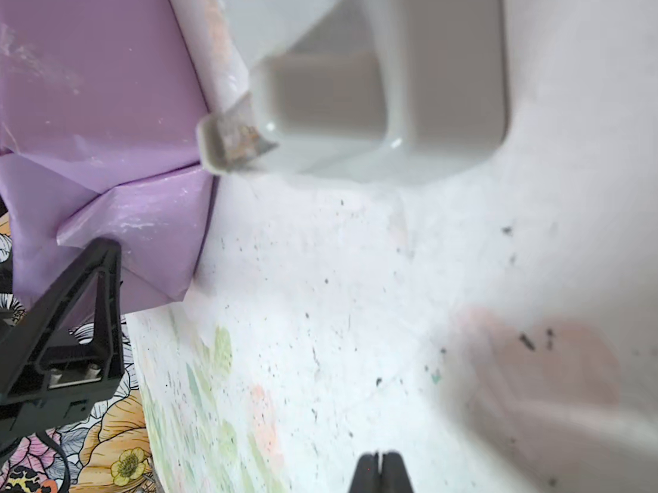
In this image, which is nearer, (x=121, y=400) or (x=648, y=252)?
(x=648, y=252)

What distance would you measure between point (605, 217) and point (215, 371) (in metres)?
0.28

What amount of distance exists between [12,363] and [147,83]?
137 mm

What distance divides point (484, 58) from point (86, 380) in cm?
25.2

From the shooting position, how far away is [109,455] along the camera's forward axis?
818 mm

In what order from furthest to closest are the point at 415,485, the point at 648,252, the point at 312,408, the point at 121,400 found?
the point at 121,400 → the point at 312,408 → the point at 415,485 → the point at 648,252

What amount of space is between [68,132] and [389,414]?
0.520ft

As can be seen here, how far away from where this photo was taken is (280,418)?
20.0 centimetres

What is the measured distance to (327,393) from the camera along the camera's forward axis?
15.4cm

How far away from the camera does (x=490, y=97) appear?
2.63 inches

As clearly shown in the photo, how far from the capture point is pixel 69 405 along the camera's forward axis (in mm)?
236

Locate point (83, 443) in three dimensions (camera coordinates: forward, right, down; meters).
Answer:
(0.799, -0.444, 0.339)

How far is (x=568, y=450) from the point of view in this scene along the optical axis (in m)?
0.07

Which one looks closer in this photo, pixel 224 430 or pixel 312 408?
pixel 312 408

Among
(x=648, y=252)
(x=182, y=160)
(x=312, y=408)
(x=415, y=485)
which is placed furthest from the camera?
(x=182, y=160)

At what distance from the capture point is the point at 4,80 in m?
0.17

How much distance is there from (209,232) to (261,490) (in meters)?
0.15

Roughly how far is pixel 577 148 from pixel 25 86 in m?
0.20

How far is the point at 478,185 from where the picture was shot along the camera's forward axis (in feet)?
0.26

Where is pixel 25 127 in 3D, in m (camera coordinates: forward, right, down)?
(0.167, -0.113, -0.042)

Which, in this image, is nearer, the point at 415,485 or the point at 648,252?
the point at 648,252

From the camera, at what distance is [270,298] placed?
0.19 metres

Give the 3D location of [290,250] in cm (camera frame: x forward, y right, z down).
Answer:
(16.2, -1.4, 0.2)
